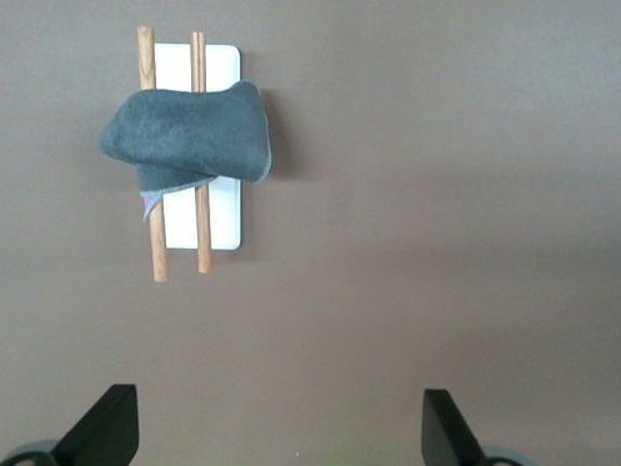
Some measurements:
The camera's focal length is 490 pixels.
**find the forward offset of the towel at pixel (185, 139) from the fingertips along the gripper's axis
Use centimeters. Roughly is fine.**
29

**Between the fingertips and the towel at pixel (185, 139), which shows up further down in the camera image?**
the fingertips

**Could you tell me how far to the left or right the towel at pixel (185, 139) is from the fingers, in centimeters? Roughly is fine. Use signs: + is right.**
-11

